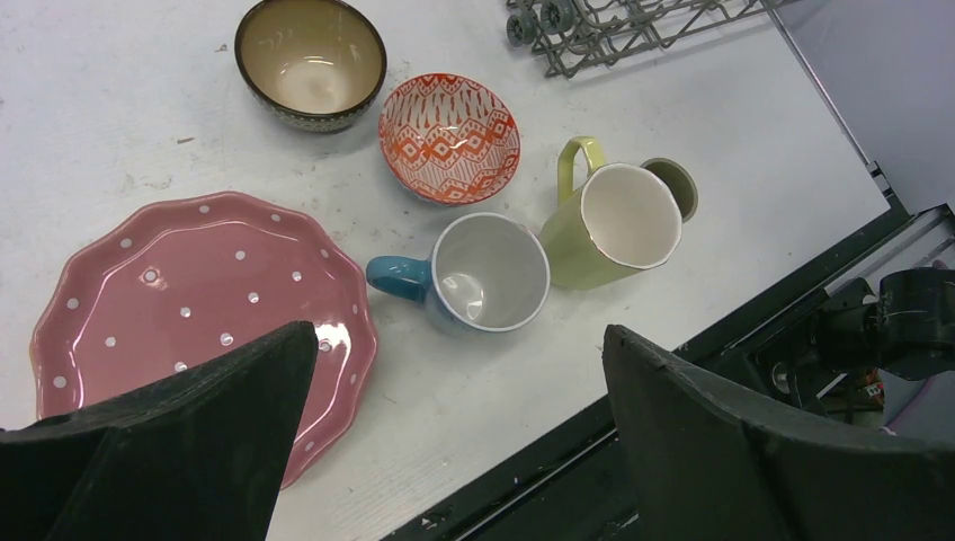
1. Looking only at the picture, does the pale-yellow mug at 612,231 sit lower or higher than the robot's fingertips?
higher
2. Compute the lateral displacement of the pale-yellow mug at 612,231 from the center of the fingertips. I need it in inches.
4.4 inches to the right
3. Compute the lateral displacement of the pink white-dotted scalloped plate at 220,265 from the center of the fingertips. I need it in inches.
6.6 inches to the left
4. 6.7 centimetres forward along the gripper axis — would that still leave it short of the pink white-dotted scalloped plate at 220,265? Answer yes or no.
yes
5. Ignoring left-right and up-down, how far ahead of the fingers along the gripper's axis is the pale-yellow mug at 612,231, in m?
0.194 metres
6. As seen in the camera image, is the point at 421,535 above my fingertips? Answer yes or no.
no
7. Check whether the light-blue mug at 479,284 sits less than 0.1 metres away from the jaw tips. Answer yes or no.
no
